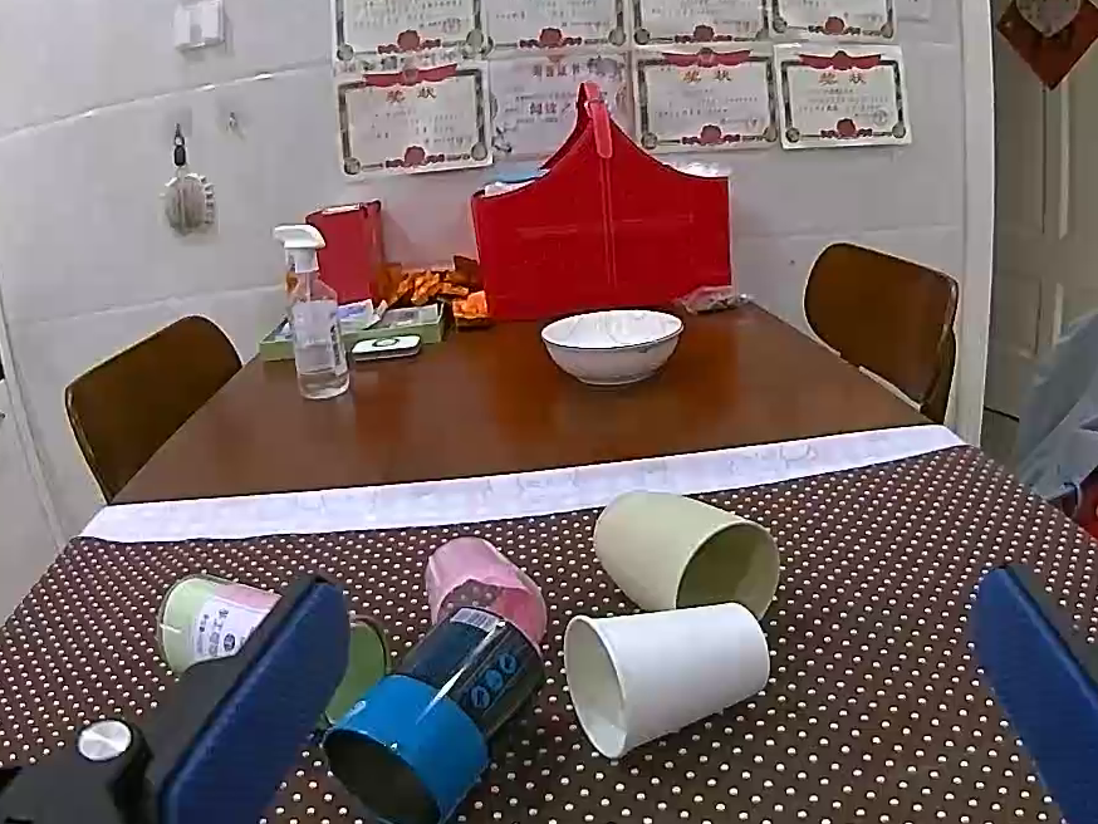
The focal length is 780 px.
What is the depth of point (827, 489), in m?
0.626
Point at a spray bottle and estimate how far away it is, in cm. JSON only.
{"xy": [317, 323], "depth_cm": 90.5}
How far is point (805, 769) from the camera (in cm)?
33.7
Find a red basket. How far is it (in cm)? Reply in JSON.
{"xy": [602, 241], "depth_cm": 124.4}
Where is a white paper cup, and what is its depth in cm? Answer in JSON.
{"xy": [668, 675], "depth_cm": 34.1}
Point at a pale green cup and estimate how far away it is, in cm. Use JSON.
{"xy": [684, 552], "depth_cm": 41.7}
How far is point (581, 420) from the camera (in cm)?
80.7
